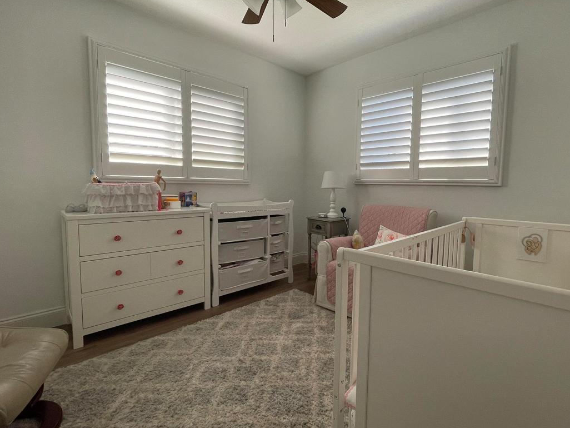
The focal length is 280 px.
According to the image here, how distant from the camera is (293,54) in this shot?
10.0 feet

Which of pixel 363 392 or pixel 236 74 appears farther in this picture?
pixel 236 74

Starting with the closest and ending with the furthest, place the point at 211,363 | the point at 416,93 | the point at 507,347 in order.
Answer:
the point at 507,347
the point at 211,363
the point at 416,93

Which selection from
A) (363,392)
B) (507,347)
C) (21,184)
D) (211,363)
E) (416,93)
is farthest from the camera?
(416,93)

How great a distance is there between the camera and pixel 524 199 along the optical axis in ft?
6.36

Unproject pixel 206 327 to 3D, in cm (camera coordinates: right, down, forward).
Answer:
(-56, 83, 215)

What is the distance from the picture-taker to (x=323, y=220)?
2.97 m

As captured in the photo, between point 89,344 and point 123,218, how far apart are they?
851mm

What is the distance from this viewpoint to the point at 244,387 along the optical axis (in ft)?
4.95

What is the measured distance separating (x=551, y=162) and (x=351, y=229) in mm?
1894

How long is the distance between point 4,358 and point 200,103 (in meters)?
2.33

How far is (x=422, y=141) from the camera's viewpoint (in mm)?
2475

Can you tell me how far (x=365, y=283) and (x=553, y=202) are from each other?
6.48 feet

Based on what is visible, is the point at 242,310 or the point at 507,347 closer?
the point at 507,347

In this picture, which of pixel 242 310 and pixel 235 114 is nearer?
pixel 242 310

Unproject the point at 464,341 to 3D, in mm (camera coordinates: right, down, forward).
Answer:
(445, 313, 648)

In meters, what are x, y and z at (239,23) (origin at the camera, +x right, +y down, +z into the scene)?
(-0.39, -1.71, 2.49)

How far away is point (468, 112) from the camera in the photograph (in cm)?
217

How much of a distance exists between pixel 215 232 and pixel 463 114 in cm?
235

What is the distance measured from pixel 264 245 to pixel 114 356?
1.44 m

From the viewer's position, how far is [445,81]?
2302 millimetres

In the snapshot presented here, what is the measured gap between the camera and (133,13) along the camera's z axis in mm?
2412

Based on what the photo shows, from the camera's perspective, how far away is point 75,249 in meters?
1.90
